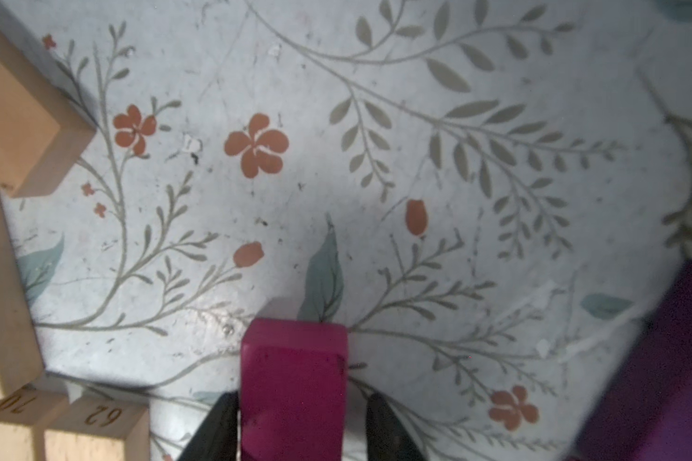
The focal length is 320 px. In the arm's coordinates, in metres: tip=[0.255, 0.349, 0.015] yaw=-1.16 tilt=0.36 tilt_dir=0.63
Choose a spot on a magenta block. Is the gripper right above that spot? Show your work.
Magenta block: at (291, 353)
Where the gripper would land: (306, 412)
Gap right in the image ≈ -0.003 m
Gap up in the image ≈ 0.024 m
Image right, in the arm's axes = (cos(yaw), sin(yaw)) = (cos(-1.16), sin(-1.16)) = (0.399, -0.917)
Image up, in the arm's axes = (-sin(yaw), cos(yaw)) = (0.917, 0.399)
Move = gap right × image right + gap up × image up = -0.003 × (0.399, -0.917) + 0.024 × (0.917, 0.399) = (0.021, 0.012) m
Goal = tip + move = (0.255, 0.349) + (0.021, 0.012) = (0.276, 0.361) m
Distance to move = √(0.021² + 0.012²) = 0.024 m
Lined up (within 0.02 m)? 0.024 ≥ 0.02, so no
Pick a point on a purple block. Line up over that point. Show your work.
Purple block: at (672, 439)
Where the gripper would land: (306, 412)
Gap right in the image ≈ 0.091 m
Gap up in the image ≈ 0.006 m (as if seen from straight overhead; perspective puts the point's pixel below the landing spot)
Image right, in the arm's axes = (cos(yaw), sin(yaw)) = (cos(-1.16), sin(-1.16)) = (0.399, -0.917)
Image up, in the arm's axes = (-sin(yaw), cos(yaw)) = (0.917, 0.399)
Move = gap right × image right + gap up × image up = 0.091 × (0.399, -0.917) + 0.006 × (0.917, 0.399) = (0.042, -0.081) m
Goal = tip + move = (0.255, 0.349) + (0.042, -0.081) = (0.297, 0.268) m
Distance to move = √(0.042² + (-0.081)²) = 0.091 m
Already lined up (within 0.02 m)? 0.091 ≥ 0.02, so no
